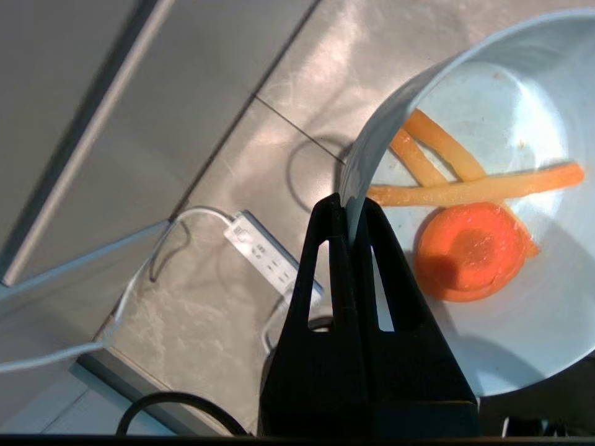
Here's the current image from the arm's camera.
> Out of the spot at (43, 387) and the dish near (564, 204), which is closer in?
The dish near (564, 204).
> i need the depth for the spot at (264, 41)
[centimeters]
52.0 centimeters.
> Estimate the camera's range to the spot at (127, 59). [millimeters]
306 millimeters.
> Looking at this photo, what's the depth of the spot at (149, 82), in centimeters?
35.0 centimeters.
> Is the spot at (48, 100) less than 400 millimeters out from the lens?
Yes.
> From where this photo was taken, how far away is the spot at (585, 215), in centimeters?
19.4 centimeters.
